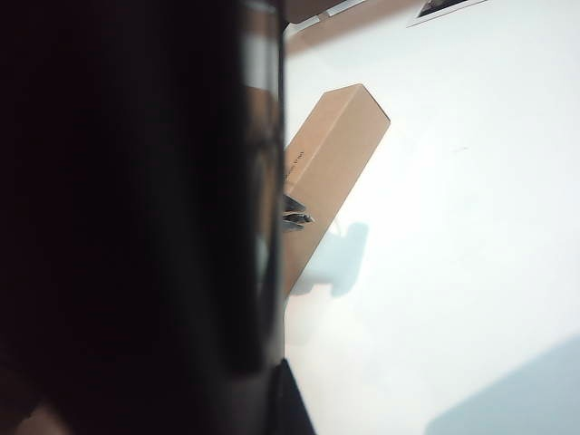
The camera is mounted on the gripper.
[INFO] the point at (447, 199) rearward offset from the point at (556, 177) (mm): 58
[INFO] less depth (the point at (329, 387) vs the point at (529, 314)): point at (529, 314)
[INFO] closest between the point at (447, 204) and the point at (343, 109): point at (447, 204)
